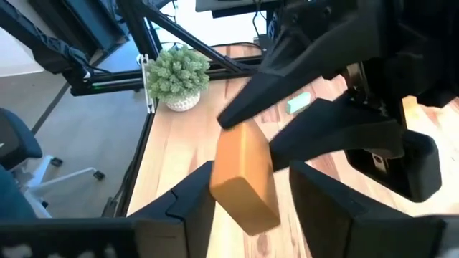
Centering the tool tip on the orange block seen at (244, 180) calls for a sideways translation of 0.7cm to the left.
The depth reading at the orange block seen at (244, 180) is 7.9cm.
